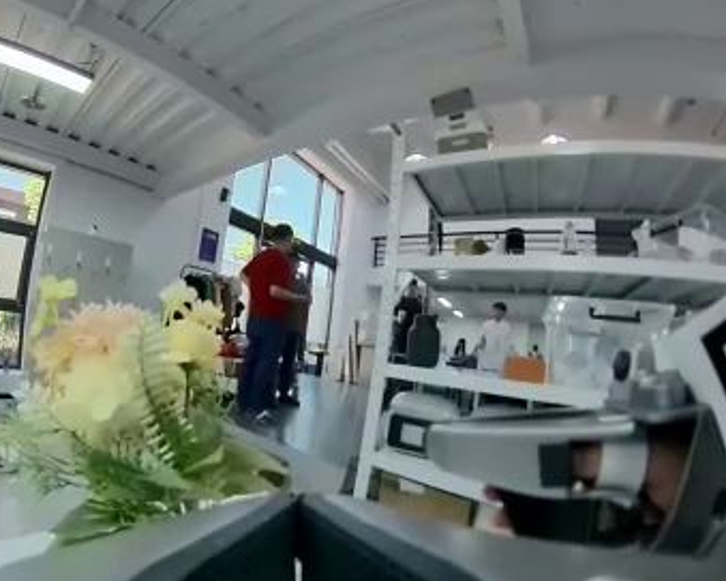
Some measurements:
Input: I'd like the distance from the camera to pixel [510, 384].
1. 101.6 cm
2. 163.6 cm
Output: 1.
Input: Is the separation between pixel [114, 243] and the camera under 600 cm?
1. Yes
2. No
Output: 1.
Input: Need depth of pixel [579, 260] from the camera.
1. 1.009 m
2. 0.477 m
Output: 1.
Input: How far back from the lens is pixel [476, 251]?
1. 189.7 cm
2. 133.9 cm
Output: 2.
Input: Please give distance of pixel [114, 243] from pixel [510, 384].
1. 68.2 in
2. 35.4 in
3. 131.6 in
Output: 3.
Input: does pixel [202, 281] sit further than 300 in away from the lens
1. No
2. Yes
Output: 1.
